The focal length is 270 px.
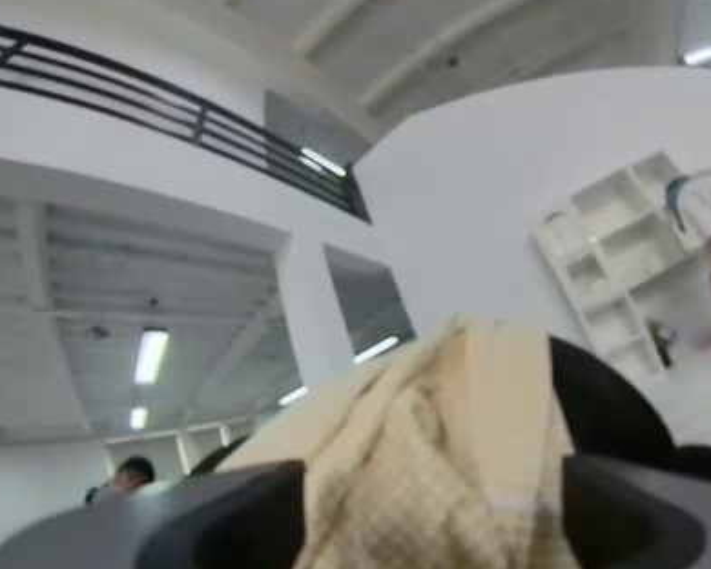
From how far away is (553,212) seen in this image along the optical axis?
4.362 feet

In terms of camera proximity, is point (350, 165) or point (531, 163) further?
point (350, 165)

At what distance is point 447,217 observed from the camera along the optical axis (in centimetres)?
209.5

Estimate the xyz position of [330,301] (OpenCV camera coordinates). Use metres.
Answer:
(-0.147, 0.101, 1.664)

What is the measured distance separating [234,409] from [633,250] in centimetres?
610.0

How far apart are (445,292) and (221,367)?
9.841 ft

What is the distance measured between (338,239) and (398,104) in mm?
3916

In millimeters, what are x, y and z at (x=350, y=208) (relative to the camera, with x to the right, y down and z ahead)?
(-62, -786, 2920)

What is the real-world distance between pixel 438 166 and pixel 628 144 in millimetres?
1496

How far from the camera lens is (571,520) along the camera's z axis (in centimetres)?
4.5

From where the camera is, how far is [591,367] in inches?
4.01

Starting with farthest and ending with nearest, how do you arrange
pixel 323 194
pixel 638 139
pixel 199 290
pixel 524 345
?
pixel 323 194, pixel 199 290, pixel 638 139, pixel 524 345

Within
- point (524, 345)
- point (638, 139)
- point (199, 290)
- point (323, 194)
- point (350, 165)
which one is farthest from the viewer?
point (350, 165)

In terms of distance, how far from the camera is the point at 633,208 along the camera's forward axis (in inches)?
45.18

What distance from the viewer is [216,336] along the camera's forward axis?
302.1cm

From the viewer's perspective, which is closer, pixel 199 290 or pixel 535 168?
pixel 535 168

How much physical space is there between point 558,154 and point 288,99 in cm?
322.2

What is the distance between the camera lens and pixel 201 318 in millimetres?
2618

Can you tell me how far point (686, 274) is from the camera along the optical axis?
0.863m

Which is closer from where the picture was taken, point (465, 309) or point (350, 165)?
point (465, 309)

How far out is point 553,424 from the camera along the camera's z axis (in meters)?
0.088

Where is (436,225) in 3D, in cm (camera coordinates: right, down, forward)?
(63.2, -49.2, 215.3)

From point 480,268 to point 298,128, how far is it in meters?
3.633
